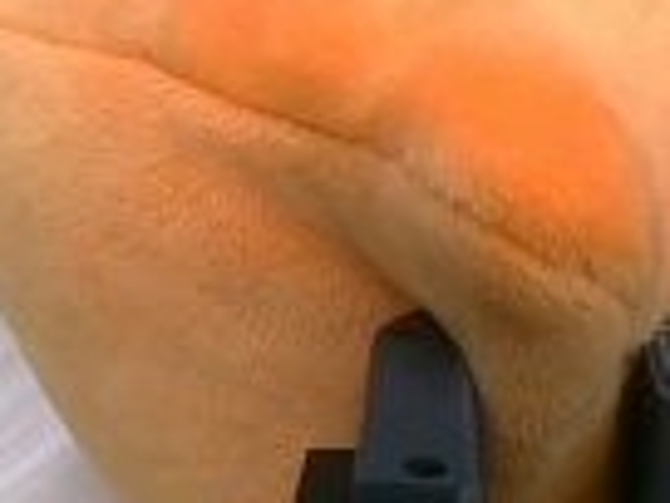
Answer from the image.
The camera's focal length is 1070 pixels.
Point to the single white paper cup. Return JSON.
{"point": null}

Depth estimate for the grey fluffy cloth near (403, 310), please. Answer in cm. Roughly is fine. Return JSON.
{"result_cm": null}

Point to an orange plush toy, then give the depth in cm. Return JSON.
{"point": [440, 170], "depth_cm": 9}

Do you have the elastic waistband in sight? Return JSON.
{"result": false}

